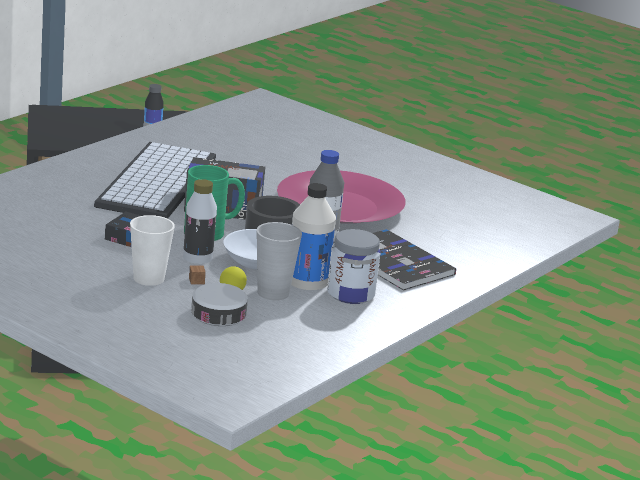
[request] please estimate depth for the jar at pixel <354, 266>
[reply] 9.0 feet from the camera.
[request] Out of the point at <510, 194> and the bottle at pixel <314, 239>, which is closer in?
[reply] The bottle at pixel <314, 239> is the nearer one.
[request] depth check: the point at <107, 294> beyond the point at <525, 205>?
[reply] no
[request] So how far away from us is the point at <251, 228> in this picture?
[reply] Roughly 9.7 feet.
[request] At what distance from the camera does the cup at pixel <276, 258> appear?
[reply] About 8.9 feet from the camera.
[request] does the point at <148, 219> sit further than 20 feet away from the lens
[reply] no
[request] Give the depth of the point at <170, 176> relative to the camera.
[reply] Roughly 10.2 feet from the viewpoint.
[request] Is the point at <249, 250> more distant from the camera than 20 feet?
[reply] no
